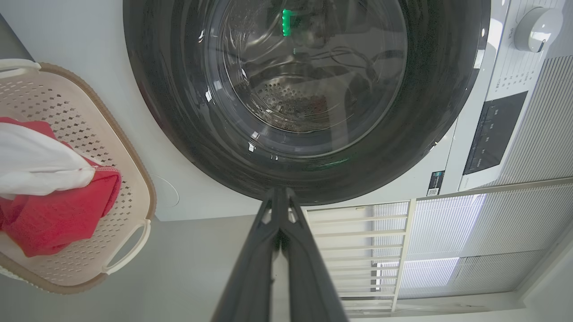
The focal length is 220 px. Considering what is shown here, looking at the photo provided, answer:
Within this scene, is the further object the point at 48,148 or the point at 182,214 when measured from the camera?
the point at 182,214

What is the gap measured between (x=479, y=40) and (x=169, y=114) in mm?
457

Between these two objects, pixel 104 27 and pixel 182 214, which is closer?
pixel 104 27

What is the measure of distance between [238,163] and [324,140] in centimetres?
17.3

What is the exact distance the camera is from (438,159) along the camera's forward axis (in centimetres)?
38.0

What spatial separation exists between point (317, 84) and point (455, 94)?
20.5 centimetres

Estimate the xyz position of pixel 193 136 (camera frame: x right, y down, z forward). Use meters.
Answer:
(-0.169, -0.063, 0.388)

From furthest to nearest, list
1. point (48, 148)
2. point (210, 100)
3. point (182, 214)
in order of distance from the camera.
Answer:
point (182, 214), point (210, 100), point (48, 148)

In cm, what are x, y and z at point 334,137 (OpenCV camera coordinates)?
(8.9, -6.4, 41.5)

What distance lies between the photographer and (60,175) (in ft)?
0.91

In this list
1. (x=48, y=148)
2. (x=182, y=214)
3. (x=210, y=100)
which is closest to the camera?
(x=48, y=148)

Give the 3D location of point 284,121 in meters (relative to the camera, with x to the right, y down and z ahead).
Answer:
(-0.006, -0.097, 0.423)

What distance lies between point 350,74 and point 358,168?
0.17 m

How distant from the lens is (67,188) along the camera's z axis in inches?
11.17

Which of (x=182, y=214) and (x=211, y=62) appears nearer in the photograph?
(x=211, y=62)

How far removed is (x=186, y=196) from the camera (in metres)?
0.50

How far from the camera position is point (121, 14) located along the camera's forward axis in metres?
0.33

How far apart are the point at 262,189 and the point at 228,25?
0.936ft

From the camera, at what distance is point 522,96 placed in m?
0.32

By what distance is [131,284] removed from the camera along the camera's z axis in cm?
51.8

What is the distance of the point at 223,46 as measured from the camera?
0.34 m

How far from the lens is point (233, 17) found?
0.32 metres

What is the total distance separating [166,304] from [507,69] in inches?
37.07
